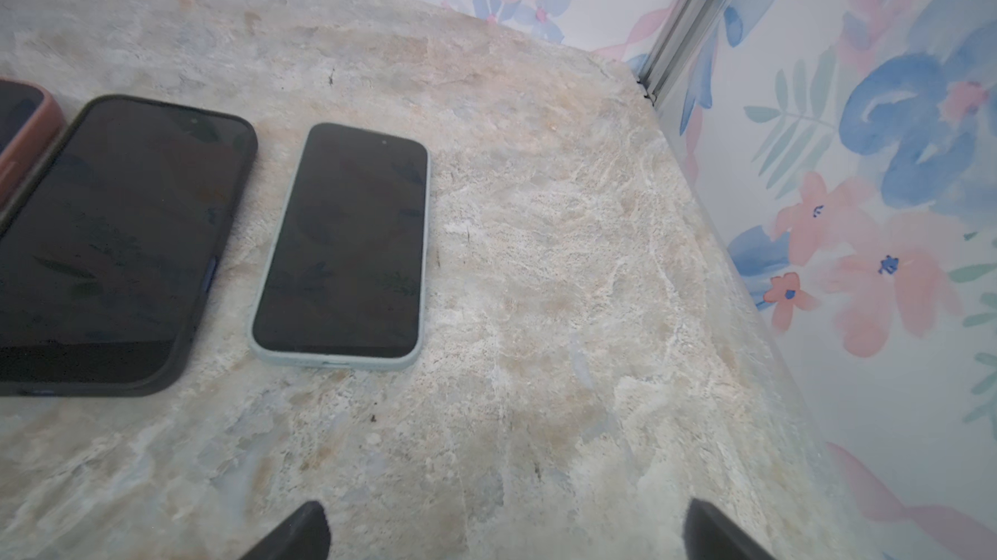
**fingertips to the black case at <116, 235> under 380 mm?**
yes

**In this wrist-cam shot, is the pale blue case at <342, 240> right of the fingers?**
no

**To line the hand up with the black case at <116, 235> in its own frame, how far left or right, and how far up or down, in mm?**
The in-plane displacement from the gripper axis to the black case at <116, 235> amounts to 166 mm left and 42 mm up.

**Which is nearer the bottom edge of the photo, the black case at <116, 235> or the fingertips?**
The fingertips are nearer the bottom of the photo than the black case at <116, 235>.

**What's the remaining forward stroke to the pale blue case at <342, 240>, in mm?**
The pale blue case at <342, 240> is 125 mm ahead.

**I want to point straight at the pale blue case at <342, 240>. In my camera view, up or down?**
The answer is up.

